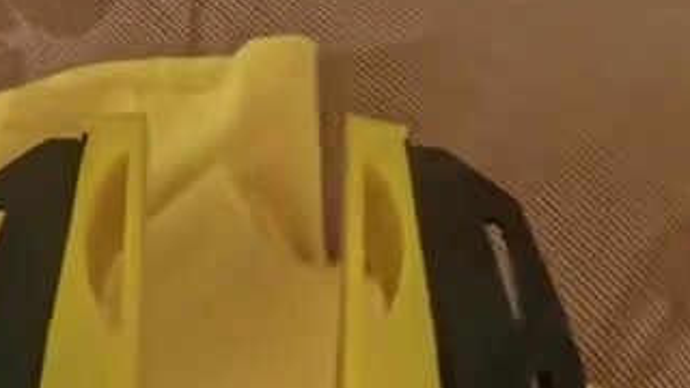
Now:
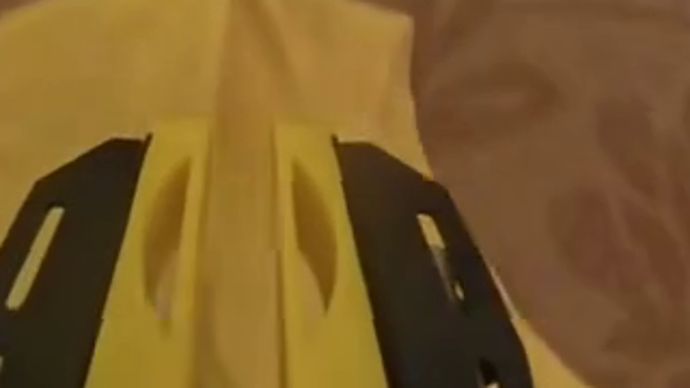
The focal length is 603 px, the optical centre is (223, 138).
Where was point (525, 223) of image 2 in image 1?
out of view
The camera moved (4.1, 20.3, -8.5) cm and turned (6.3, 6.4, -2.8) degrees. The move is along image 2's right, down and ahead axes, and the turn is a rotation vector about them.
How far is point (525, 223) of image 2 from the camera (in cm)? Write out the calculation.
In image 1: out of view, so can't triangulate
Estimated depth ≈ 29.2 cm
